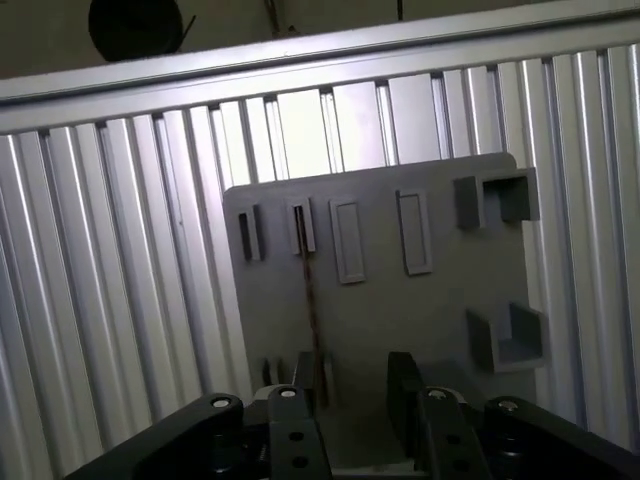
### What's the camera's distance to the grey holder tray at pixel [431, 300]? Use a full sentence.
The distance between the lens and the grey holder tray at pixel [431, 300] is 11.0 inches.

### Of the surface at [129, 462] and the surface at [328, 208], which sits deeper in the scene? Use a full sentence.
Checking the surface at [129, 462] against the surface at [328, 208], the farther from the camera turns out to be the surface at [328, 208].

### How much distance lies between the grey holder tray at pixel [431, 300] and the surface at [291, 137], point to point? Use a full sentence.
The straight-line distance between the grey holder tray at pixel [431, 300] and the surface at [291, 137] is 6.0 inches.

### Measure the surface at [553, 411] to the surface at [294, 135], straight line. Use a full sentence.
Between the surface at [553, 411] and the surface at [294, 135], the distance is 11.2 inches.

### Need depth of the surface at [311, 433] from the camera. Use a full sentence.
The surface at [311, 433] appears at a camera distance of 3.6 inches.

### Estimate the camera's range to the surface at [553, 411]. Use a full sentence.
The distance between the camera and the surface at [553, 411] comes out to 11.7 inches.

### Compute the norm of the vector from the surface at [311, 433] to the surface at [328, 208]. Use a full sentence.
Between the surface at [311, 433] and the surface at [328, 208], the distance is 7.6 inches.

